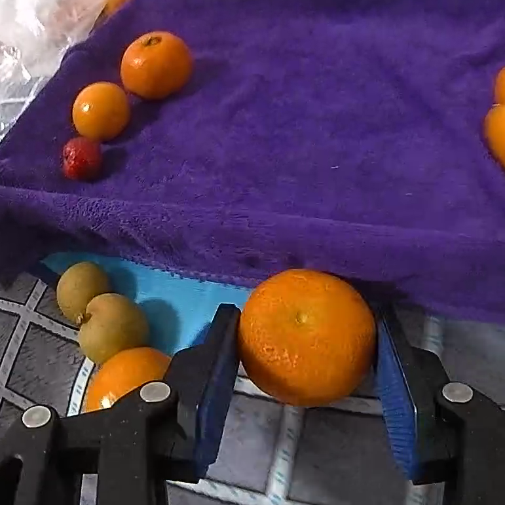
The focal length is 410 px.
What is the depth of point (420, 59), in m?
0.21
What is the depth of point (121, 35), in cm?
24.6
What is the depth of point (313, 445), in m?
0.11
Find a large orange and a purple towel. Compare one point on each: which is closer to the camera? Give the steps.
Large orange: at (306, 327), depth ≈ 10.1 cm
Purple towel: at (321, 138), depth ≈ 18.5 cm
Compare the depths: 10.1 < 18.5
Closer: large orange
